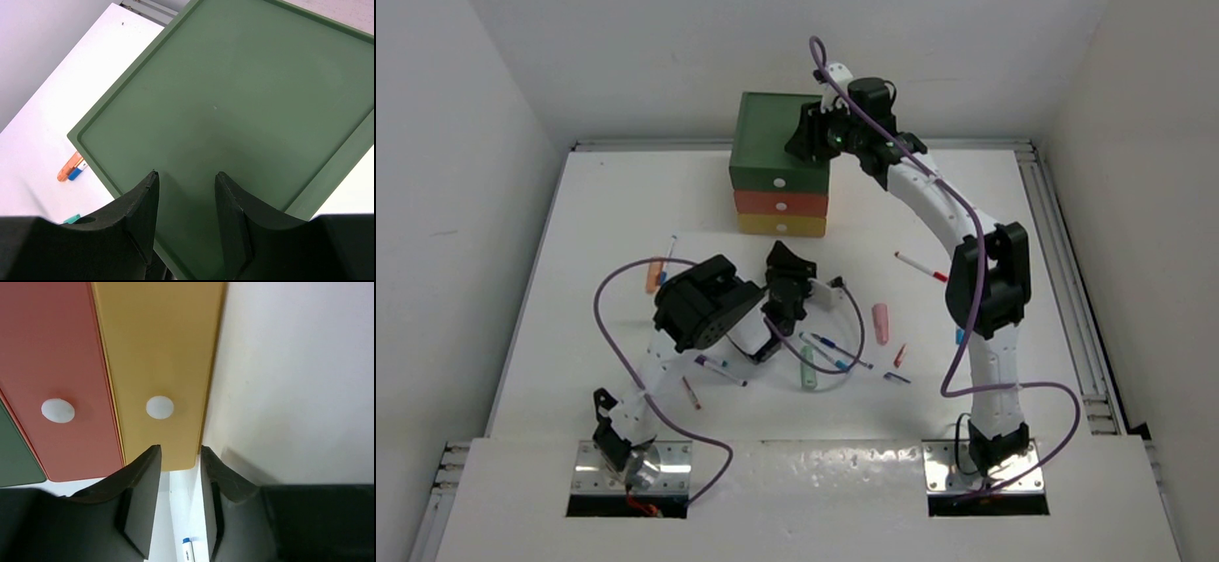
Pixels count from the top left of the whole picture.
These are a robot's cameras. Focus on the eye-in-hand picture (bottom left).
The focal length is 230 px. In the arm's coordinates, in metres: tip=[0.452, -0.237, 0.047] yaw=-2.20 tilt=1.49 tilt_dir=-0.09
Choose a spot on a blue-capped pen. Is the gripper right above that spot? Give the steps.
Blue-capped pen: pixel (187, 551)
Spot straight below the gripper: (223, 450)
Offset right in the image ≈ -0.190 m
Offset up in the image ≈ -0.135 m
Image right, in the arm's axes = (cos(yaw), sin(yaw)) = (cos(-2.20), sin(-2.20)) = (-0.589, -0.808)
Image up, in the arm's axes = (-sin(yaw), cos(yaw)) = (0.808, -0.589)
Move = offset right * image right + offset up * image up = -0.190 * (-0.589, -0.808) + (-0.135) * (0.808, -0.589) = (0.003, 0.233) m
Target = tip + move = (0.452, -0.237) + (0.003, 0.233) = (0.455, -0.004) m
Distance to move = sqrt(0.003^2 + 0.233^2) = 0.233 m
Lined up (within 0.02 m)? 0.233 >= 0.02, so no
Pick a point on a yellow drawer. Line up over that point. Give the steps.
Yellow drawer: pixel (158, 345)
Spot straight below the gripper: (223, 450)
Offset right in the image ≈ 0.013 m (measured in the arm's xy plane; from this camera angle, the point appears left of the landing spot)
Offset up in the image ≈ 0.065 m
Image right, in the arm's axes = (cos(yaw), sin(yaw)) = (cos(-2.20), sin(-2.20)) = (-0.589, -0.808)
Image up, in the arm's axes = (-sin(yaw), cos(yaw)) = (0.808, -0.589)
Move = offset right * image right + offset up * image up = 0.013 * (-0.589, -0.808) + 0.065 * (0.808, -0.589) = (0.045, -0.049) m
Target = tip + move = (0.452, -0.237) + (0.045, -0.049) = (0.497, -0.286) m
Distance to move = sqrt(0.045^2 + (-0.049)^2) = 0.067 m
Lined up already (within 0.02 m)? 0.067 >= 0.02, so no
